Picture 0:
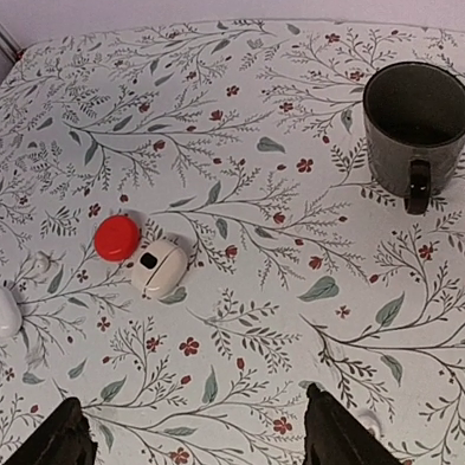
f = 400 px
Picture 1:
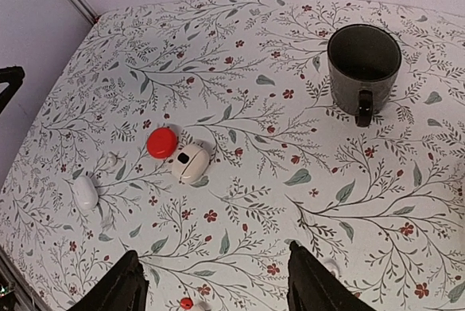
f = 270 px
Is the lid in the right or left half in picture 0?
left

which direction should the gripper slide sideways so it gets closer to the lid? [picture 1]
left

